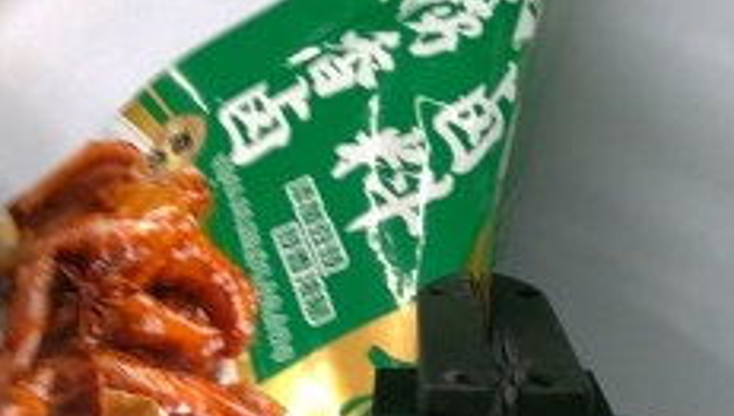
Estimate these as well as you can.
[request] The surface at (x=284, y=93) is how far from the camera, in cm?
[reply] It's roughly 19.1 cm from the lens.
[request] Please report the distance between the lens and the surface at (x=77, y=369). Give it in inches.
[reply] Maybe 6.8 in.
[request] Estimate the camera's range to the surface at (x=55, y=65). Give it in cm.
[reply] The surface at (x=55, y=65) sits about 26.1 cm away.
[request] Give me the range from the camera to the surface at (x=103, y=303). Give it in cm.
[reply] It's 18.0 cm away.
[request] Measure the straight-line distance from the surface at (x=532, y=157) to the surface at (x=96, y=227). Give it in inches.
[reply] Just about 4.7 in.
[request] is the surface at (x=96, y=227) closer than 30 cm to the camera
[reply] yes
